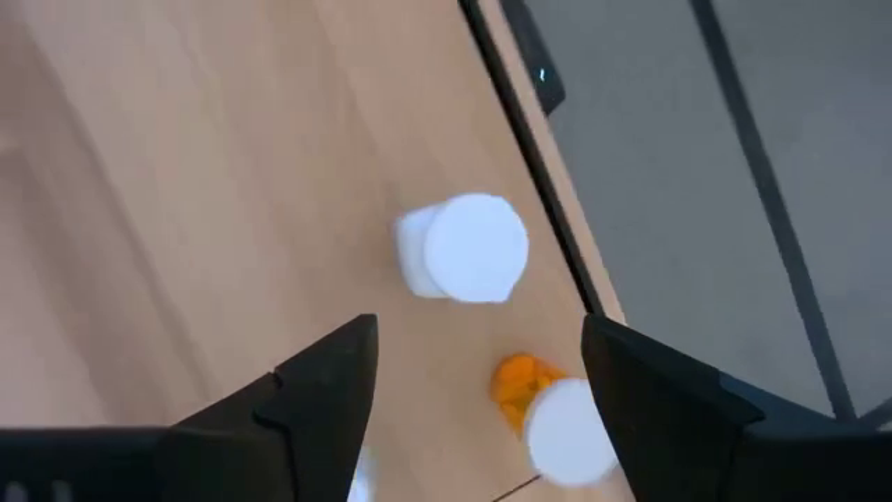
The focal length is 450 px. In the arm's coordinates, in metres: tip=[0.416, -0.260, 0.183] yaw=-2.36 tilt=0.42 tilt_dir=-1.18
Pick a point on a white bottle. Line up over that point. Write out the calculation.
White bottle: at (467, 250)
Going straight down, the gripper lands at: (428, 302)
Offset right in the picture: about 0.006 m
Offset up in the picture: about 0.022 m
Picture right, in the arm's axes = (cos(yaw), sin(yaw)) = (cos(-2.36), sin(-2.36)) = (-0.710, -0.704)
Picture up, in the arm's axes = (-sin(yaw), cos(yaw)) = (0.704, -0.710)
Move = offset right * picture right + offset up * picture up = 0.006 * (-0.710, -0.704) + 0.022 * (0.704, -0.710) = (0.011, -0.020) m
Goal = tip + move = (0.416, -0.260) + (0.011, -0.020) = (0.427, -0.280) m
Distance to move = sqrt(0.011^2 + (-0.020)^2) = 0.023 m
Lined up before moving (within 0.02 m)? 0.023 >= 0.02, so no
